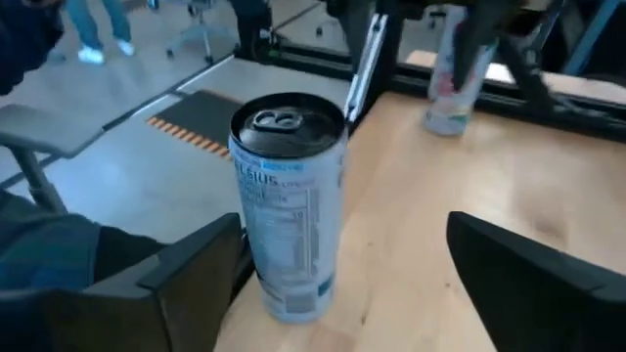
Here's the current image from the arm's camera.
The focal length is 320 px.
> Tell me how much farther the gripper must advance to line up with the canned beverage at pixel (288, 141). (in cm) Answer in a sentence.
The forward offset of the canned beverage at pixel (288, 141) from the gripper's fingertips along the approach axis is 4.4 centimeters.
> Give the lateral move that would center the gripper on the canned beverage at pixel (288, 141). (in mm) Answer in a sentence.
Measured left/right from the fingertips, the canned beverage at pixel (288, 141) sits 21 millimeters left.
